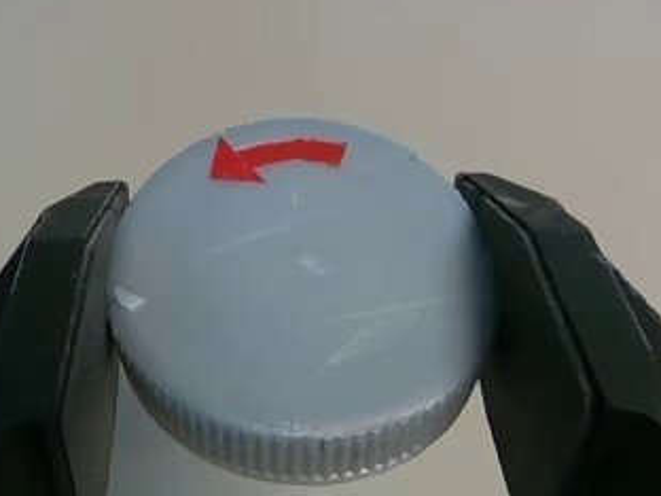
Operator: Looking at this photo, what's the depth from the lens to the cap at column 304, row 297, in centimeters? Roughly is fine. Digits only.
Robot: 11
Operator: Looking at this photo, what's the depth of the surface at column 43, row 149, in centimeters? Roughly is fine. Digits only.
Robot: 27
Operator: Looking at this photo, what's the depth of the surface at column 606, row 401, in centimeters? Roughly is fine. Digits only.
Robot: 8
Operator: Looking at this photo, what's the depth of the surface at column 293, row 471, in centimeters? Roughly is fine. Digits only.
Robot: 10
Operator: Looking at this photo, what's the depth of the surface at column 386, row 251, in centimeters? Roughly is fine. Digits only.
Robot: 11
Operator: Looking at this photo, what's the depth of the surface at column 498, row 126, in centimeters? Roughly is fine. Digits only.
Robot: 28
